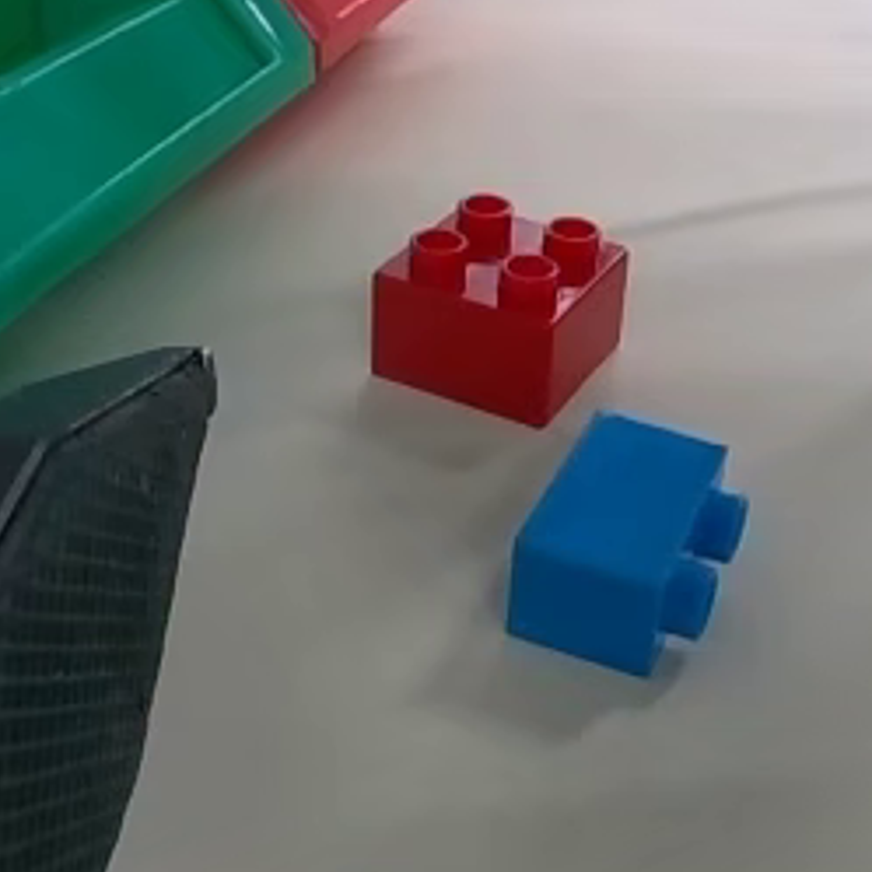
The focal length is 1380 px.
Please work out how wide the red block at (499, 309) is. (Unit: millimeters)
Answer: 41
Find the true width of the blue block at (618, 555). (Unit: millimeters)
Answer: 24
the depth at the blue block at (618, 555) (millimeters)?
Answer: 165
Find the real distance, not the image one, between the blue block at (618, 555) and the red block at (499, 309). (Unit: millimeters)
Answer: 56
